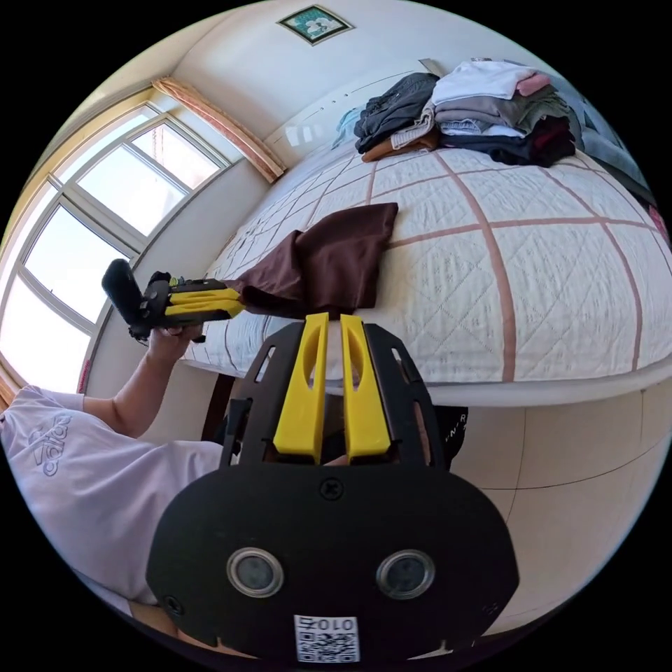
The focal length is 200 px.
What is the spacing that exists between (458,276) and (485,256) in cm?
3.6

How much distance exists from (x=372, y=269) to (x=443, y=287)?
0.081 metres

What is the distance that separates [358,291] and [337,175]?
23.51 inches

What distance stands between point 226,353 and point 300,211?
45.2 centimetres

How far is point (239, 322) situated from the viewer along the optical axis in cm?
37.2

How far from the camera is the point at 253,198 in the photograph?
4.352 feet

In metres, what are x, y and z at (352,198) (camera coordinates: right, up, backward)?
(0.031, 0.309, -0.351)

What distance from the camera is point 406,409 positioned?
0.230 ft

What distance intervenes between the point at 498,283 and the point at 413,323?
8.7 cm

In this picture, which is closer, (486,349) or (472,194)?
(486,349)

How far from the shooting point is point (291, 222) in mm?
486

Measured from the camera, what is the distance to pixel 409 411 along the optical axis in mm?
69

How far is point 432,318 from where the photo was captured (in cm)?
16.5

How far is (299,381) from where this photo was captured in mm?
79

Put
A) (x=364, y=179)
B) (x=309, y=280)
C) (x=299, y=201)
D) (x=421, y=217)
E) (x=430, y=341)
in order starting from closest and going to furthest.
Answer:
(x=430, y=341) → (x=421, y=217) → (x=309, y=280) → (x=364, y=179) → (x=299, y=201)

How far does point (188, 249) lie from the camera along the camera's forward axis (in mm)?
993

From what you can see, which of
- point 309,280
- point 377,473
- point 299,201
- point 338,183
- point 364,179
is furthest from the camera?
point 299,201

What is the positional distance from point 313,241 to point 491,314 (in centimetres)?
26.6

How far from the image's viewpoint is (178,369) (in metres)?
1.008

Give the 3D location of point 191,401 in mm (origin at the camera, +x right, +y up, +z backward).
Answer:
(-972, -379, -1058)

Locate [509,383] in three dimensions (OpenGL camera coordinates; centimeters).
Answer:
(15.5, -3.6, -13.5)

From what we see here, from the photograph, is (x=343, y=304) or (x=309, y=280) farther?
(x=309, y=280)

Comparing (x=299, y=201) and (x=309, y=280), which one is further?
(x=299, y=201)
